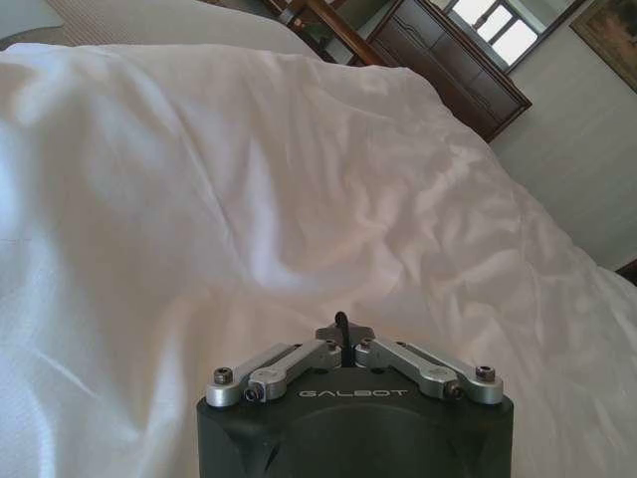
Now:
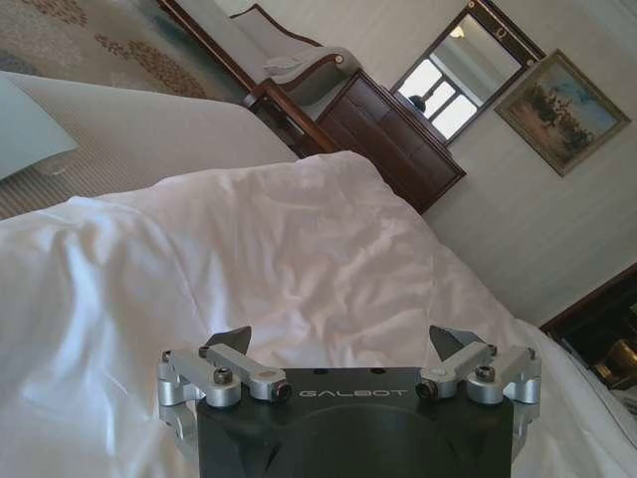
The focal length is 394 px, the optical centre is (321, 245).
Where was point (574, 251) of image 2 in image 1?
out of view
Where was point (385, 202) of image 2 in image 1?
[451, 127]
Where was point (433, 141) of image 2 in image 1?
[493, 68]
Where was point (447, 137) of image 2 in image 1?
[508, 64]
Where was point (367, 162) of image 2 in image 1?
[427, 83]
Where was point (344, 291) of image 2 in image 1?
[430, 221]
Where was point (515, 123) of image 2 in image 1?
[594, 41]
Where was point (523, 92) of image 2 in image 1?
[605, 2]
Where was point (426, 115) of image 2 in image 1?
[484, 38]
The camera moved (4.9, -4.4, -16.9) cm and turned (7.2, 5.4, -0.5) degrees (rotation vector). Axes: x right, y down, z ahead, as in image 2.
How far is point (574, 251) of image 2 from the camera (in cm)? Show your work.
Same point in image 1: out of view, so can't triangulate
Depth ≈ 340.5 cm
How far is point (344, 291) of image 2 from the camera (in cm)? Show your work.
Same point in image 1: (430, 221)
Lens distortion: small
Without the rotation = (430, 221) rotated by (-7.2, -5.4, 0.5) degrees = (391, 271)
Disparity in x = 391 − 344 = 47 px
Pixels from centre = 391 − 321 = 70 px
Depth = (focal length × move right − pixels from centre × move ahead) ÷ disparity = (394 × 4.9 − 70 × (-16.9)) ÷ 47 = (1930.6 − (-1183)) ÷ 47 = 3113.6 ÷ 47 = 66.2 cm
